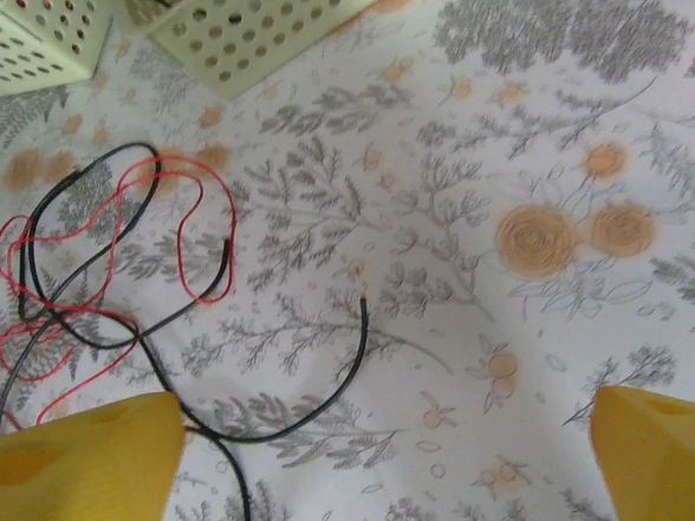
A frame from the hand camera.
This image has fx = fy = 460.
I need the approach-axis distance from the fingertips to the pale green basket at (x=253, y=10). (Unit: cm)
About 24.2 cm along the axis.

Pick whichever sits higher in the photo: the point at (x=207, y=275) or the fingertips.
The point at (x=207, y=275) is higher in the photo.

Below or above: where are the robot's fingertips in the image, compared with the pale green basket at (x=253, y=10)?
The robot's fingertips appear below the pale green basket at (x=253, y=10) in the image.

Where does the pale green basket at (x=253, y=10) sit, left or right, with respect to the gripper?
That's left.

